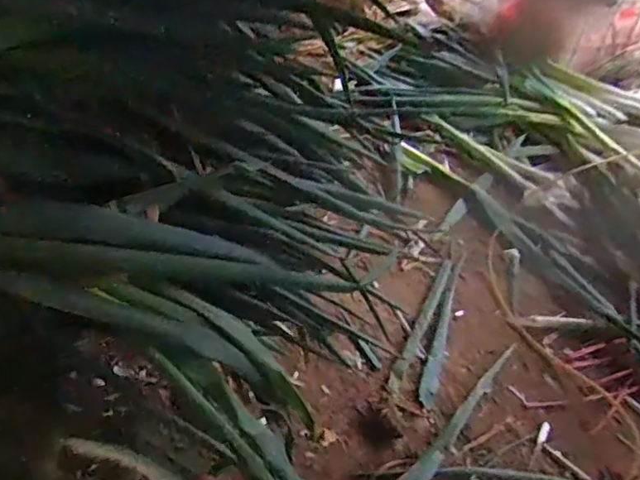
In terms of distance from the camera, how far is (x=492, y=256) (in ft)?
4.524

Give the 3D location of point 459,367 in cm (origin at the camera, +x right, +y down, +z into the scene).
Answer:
(27.6, 25.7, 111.4)

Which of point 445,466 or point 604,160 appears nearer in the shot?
point 445,466

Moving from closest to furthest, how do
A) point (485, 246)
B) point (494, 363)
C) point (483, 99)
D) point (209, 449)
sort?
point (209, 449)
point (494, 363)
point (485, 246)
point (483, 99)

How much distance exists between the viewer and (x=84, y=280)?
0.534 metres

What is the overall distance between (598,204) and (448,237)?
0.403m

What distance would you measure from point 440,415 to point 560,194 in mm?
749

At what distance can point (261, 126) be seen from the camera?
726mm

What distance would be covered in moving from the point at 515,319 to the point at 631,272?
329mm

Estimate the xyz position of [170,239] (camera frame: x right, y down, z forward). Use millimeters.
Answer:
(-164, 0, 583)

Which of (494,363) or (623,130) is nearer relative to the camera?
(494,363)

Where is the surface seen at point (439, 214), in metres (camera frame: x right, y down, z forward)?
(0.312, -0.065, 1.506)

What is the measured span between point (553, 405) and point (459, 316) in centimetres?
24.6

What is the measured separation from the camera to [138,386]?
54.1 cm

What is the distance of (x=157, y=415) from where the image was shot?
54.2 cm

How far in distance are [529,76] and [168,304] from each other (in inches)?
61.48

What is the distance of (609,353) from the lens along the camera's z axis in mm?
1177

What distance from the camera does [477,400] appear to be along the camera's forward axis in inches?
42.12

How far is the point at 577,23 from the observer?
69.11 inches

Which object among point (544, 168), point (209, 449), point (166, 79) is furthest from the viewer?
point (544, 168)

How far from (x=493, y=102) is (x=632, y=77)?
0.374 metres

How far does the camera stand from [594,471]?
1025 mm
